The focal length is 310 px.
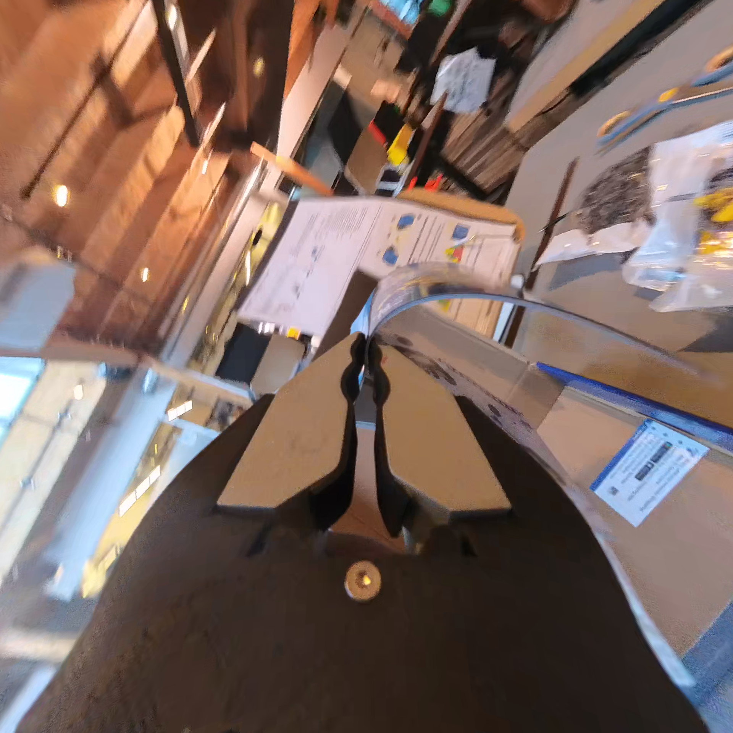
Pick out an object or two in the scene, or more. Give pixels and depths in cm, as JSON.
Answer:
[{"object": "sheet", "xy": [456, 285], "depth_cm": 14.9}]

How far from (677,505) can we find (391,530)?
0.30m

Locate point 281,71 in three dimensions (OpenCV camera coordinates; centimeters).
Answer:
(-124.3, -433.6, 452.2)

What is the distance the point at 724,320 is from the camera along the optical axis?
27.7 cm

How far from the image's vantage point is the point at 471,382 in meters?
0.22

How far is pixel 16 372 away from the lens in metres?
4.94

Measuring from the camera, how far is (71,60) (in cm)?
244.2

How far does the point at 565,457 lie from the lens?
34.8cm

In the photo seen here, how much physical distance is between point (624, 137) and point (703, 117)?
0.371 ft

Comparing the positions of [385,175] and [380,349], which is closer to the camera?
[380,349]

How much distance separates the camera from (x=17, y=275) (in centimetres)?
212.8

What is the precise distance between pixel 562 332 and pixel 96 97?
187.63 inches

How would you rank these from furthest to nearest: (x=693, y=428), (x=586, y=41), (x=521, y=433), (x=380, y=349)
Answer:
(x=586, y=41) > (x=693, y=428) > (x=521, y=433) > (x=380, y=349)

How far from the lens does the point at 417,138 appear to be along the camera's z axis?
6.244ft

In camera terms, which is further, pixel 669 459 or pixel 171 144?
pixel 171 144

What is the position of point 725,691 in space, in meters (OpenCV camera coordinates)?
(0.231, 0.209, 0.197)

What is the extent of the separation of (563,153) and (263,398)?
0.79 m

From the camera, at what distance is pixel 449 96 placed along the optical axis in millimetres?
2810
